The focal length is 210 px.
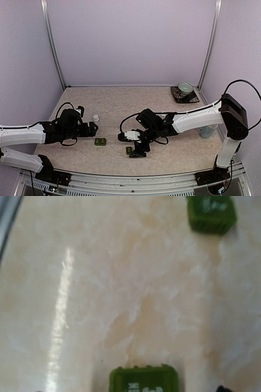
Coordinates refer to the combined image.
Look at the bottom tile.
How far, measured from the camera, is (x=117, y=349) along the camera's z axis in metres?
0.146

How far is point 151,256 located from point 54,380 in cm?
12.0

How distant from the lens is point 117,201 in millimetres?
184

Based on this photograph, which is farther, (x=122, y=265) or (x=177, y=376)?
(x=122, y=265)

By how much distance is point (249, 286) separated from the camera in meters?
0.160

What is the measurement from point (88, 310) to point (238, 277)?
0.411ft

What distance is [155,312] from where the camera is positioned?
6.05 inches

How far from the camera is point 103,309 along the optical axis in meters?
0.154

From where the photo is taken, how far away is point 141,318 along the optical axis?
15.2 cm

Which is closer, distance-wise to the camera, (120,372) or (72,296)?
(120,372)

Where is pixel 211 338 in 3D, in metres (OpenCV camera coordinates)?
(0.062, 0.033, 0.148)

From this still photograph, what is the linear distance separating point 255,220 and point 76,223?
0.566ft

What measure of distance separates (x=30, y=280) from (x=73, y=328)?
0.055 m

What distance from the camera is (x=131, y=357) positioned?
14.4 centimetres

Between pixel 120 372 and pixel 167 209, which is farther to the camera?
pixel 167 209

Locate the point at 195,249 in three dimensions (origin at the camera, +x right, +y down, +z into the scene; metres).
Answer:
(0.056, -0.038, 0.169)

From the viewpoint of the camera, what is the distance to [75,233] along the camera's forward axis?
0.173 m

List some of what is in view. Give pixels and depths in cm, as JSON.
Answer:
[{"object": "single container", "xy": [143, 379], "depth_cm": 11.7}]
